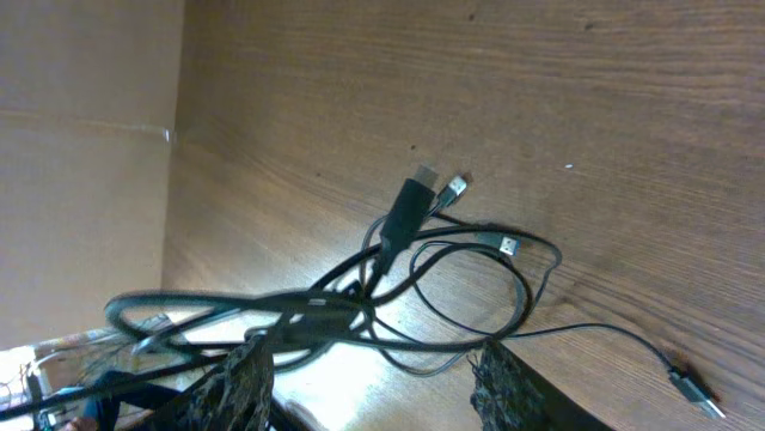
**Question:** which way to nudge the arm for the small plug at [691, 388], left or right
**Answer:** right

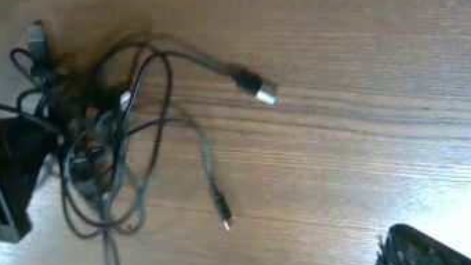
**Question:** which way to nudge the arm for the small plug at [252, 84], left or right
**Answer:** right

